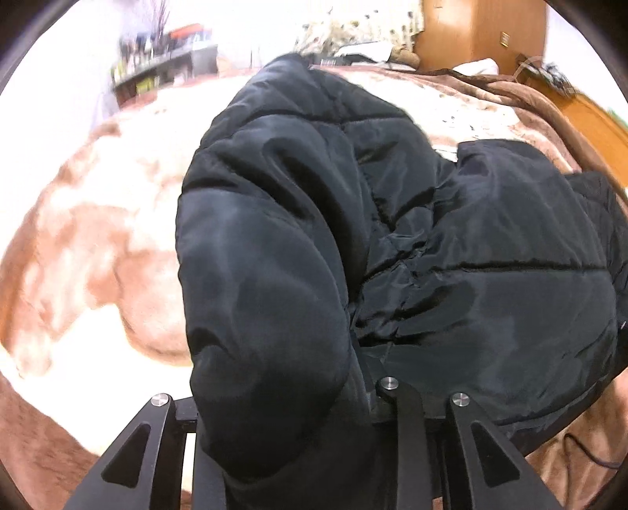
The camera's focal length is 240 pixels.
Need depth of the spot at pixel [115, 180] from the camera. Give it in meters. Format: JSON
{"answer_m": 0.338}

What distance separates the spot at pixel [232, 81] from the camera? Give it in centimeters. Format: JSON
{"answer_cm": 67.2}

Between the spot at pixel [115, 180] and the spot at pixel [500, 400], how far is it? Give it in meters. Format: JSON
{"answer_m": 0.611}

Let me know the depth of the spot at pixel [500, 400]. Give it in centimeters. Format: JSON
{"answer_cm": 8.9}

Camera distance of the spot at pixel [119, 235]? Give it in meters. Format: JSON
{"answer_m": 0.270}

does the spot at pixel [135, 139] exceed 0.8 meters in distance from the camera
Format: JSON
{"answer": false}

